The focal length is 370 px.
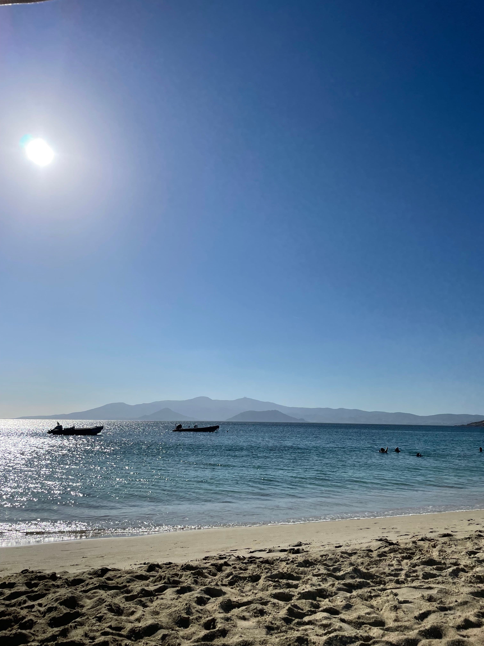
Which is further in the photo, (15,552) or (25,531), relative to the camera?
(25,531)

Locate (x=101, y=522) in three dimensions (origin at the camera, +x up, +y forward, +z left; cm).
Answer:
(-676, 1241, 475)

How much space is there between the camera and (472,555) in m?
7.58

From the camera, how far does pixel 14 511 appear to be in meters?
14.2

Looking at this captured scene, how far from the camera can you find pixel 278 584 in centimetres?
594

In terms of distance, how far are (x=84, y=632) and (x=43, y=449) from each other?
59012 mm

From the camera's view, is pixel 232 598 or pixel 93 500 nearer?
pixel 232 598

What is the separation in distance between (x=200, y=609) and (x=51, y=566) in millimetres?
4588

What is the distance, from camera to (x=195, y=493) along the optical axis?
17641 millimetres

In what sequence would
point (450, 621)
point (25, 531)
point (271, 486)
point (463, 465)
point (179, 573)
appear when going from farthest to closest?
point (463, 465)
point (271, 486)
point (25, 531)
point (179, 573)
point (450, 621)

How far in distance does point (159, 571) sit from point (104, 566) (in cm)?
171

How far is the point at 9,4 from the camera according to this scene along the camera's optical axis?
284cm

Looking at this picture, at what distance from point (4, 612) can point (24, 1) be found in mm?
6666

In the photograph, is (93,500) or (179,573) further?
(93,500)

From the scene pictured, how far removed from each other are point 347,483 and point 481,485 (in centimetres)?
838

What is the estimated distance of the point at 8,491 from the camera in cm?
1827

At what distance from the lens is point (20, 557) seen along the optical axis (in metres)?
8.48

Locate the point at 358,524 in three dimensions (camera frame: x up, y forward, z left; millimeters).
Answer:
(-6585, 11961, -3793)

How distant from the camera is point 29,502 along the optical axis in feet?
51.7

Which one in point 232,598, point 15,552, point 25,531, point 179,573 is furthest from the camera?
point 25,531

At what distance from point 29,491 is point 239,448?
3548 cm

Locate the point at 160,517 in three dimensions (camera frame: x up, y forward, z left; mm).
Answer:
(-6982, 13141, 2932)

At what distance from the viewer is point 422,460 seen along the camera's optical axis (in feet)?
121
